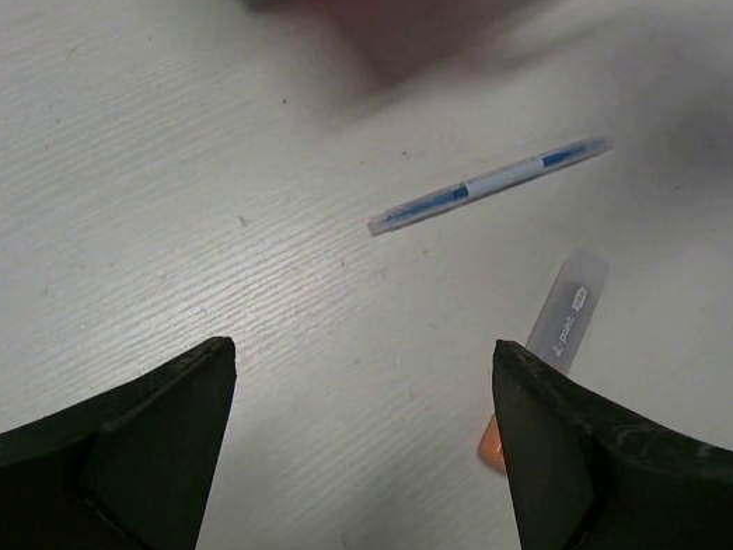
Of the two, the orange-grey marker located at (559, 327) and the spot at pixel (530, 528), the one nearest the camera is the spot at pixel (530, 528).
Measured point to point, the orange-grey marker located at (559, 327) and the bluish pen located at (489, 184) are 8 cm apart.
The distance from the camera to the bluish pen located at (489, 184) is 29 cm.
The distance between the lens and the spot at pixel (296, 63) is 29 cm.
